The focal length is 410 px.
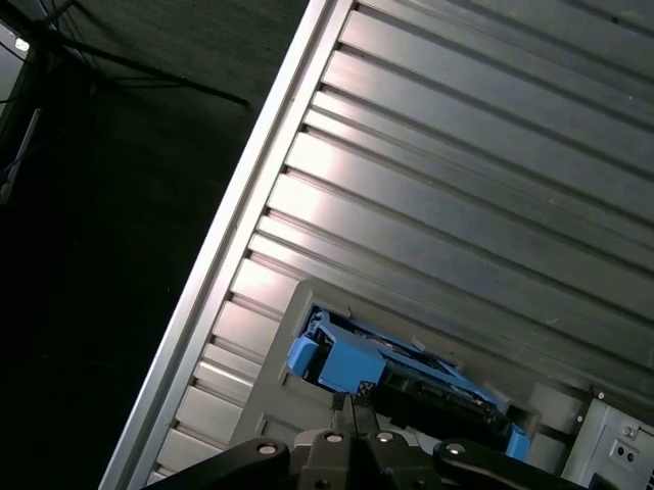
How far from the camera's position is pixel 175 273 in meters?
1.14

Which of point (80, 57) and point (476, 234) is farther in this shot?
point (80, 57)

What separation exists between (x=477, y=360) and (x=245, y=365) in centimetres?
19.6

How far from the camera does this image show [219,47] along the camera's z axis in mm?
1167

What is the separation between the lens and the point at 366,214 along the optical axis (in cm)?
34.8

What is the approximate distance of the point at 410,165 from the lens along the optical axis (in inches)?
13.73

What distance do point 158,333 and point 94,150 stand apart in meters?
0.56

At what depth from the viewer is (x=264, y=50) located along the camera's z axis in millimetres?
1160

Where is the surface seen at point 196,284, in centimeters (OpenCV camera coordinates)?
(-11.1, 3.0, 34.5)

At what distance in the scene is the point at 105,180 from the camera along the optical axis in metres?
1.16

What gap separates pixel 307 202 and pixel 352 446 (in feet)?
0.84

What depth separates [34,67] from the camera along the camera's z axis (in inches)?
41.54

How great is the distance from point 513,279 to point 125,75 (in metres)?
1.23

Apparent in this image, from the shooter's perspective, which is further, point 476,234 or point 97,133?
point 97,133

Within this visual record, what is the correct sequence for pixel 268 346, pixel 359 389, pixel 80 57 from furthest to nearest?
1. pixel 80 57
2. pixel 268 346
3. pixel 359 389

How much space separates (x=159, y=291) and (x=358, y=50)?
982 millimetres

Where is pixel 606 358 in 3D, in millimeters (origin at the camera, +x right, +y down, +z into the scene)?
(240, 94, 344)

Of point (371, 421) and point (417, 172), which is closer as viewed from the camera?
point (371, 421)

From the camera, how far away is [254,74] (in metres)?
1.16

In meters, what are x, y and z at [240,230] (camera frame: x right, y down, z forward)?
(-0.074, -0.017, 0.348)

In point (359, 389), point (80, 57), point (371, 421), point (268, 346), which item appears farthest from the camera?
point (80, 57)

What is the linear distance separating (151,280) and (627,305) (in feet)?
3.62

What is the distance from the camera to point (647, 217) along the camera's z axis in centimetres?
34.7
